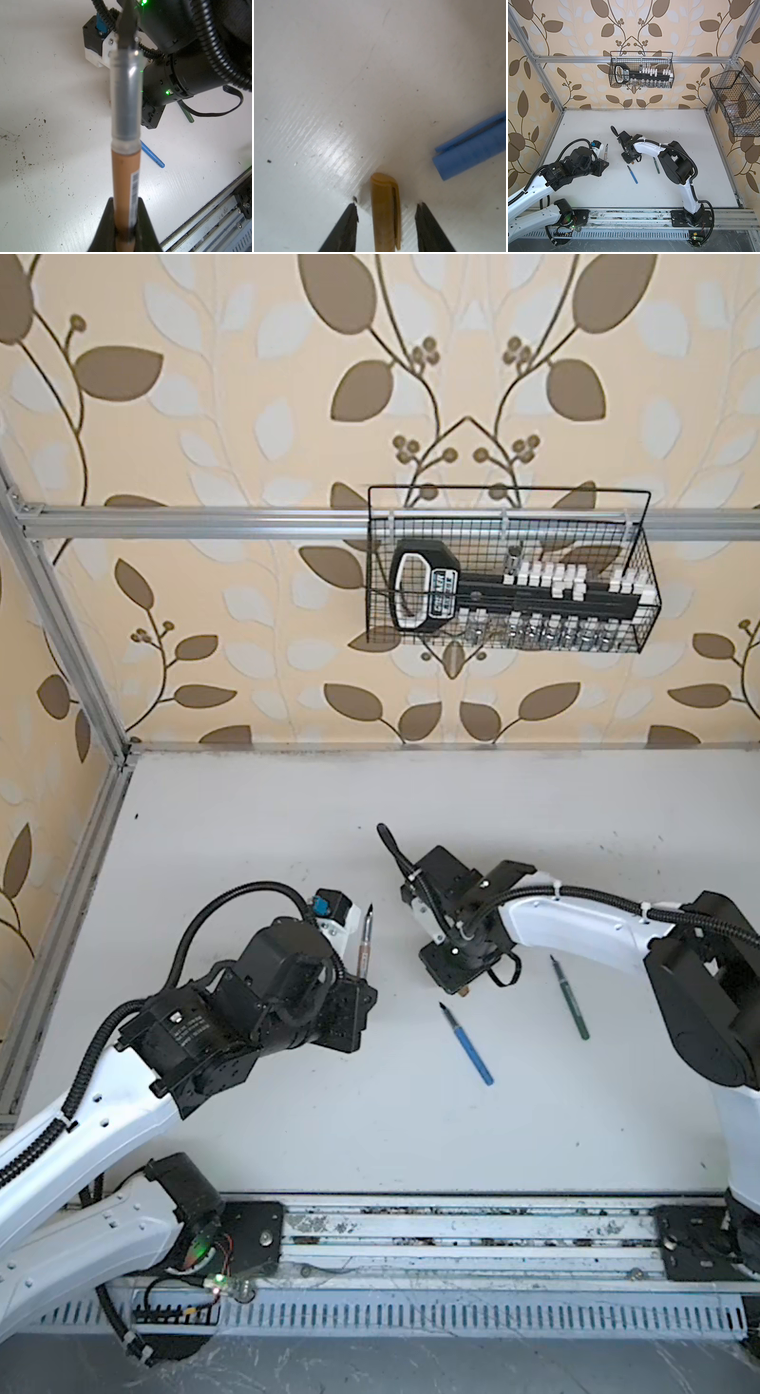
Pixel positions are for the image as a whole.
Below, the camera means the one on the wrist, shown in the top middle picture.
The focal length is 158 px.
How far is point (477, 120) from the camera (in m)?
0.090
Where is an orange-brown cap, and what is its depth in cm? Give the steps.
Pixel: (384, 220)
Endpoints: (372, 220), (401, 219)
Span in the image = √((401 − 372)² + (220 − 219)²) = 29 px
Physical span ≈ 1.8 cm
Distance = focal length × physical span ÷ span in the image = 158 × 1.8 ÷ 29 = 9.8 cm
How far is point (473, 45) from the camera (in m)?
0.081
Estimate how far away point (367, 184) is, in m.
0.101
